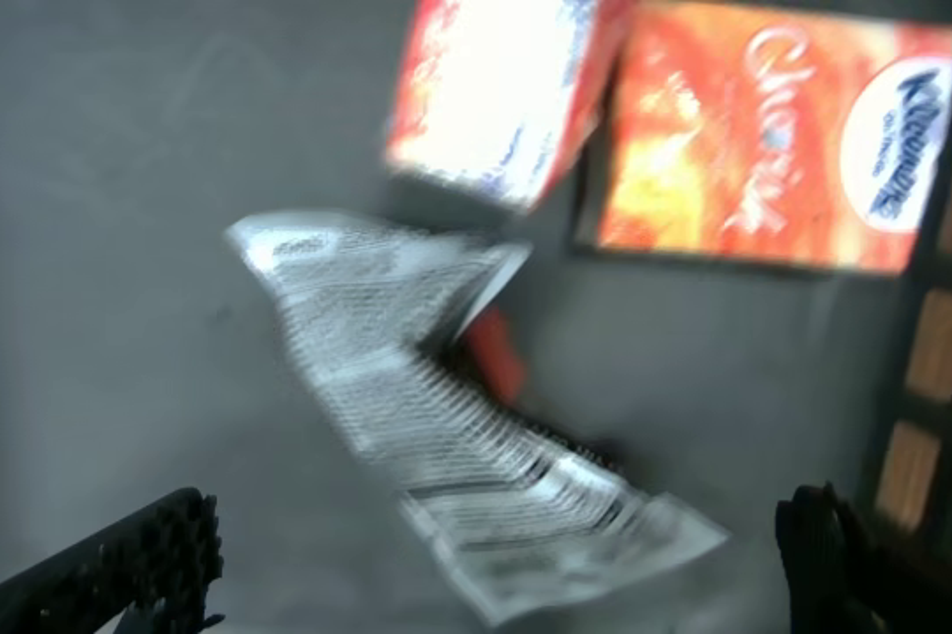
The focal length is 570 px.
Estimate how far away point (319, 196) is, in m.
0.14
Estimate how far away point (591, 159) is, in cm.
13.7
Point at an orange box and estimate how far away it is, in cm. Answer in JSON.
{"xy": [783, 106], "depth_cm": 12.3}
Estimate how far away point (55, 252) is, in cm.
14.4
